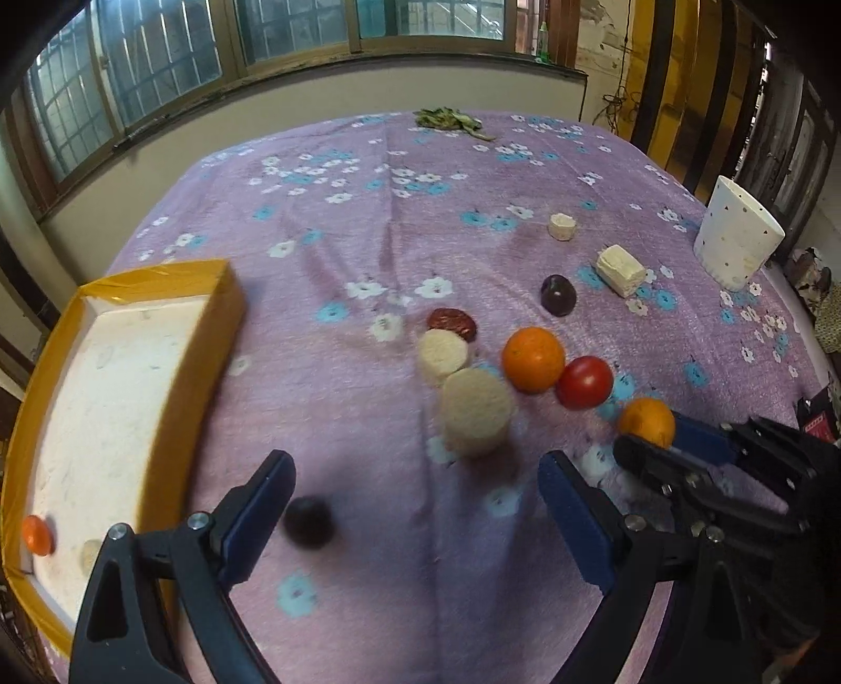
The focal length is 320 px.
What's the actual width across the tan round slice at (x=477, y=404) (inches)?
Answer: Approx. 1.3 in
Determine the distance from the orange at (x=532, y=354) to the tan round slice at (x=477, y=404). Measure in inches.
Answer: Approx. 1.6 in
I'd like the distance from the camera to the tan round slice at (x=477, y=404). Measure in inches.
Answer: Approx. 5.6 in
